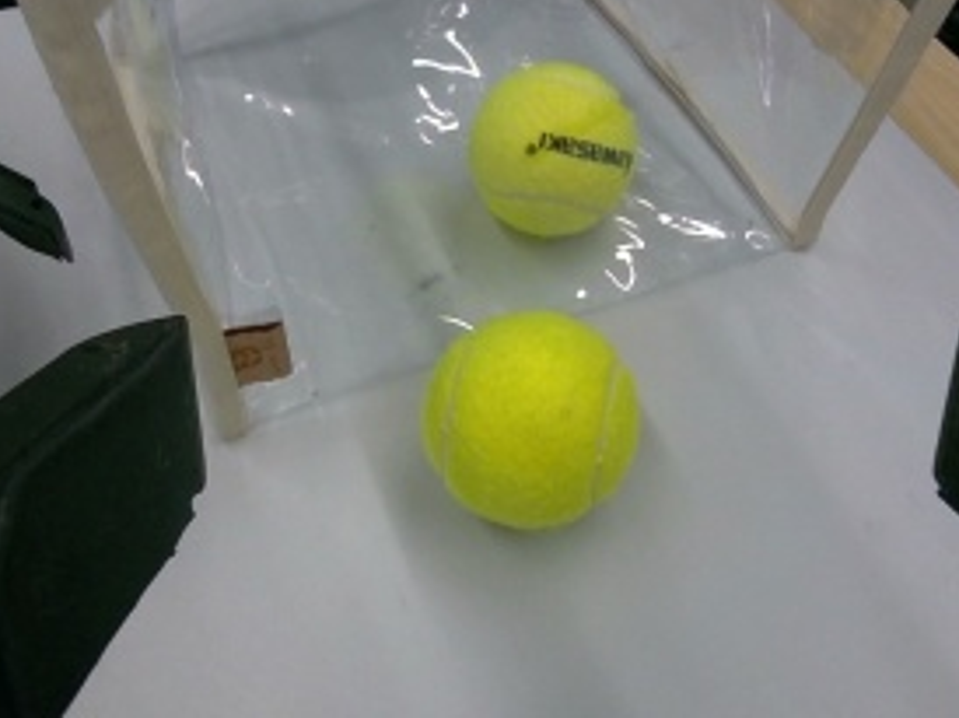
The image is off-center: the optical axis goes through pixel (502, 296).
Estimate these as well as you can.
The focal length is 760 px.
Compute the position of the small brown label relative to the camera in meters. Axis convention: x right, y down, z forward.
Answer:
(-0.074, 0.013, 0.226)
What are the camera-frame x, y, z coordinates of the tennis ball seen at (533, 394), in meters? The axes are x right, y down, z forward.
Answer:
(0.008, 0.027, 0.208)
